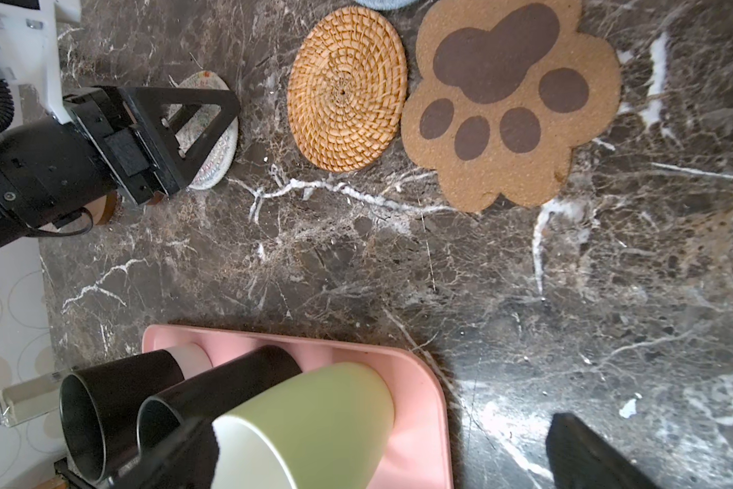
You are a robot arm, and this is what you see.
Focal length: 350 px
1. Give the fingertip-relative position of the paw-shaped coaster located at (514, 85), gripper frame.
Right: 0.076 m, then up: 0.071 m, then forward: 0.144 m.
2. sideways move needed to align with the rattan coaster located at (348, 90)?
Left: 0.021 m.
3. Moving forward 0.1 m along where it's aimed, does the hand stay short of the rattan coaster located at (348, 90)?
Yes.
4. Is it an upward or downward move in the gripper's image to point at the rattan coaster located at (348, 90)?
Up.
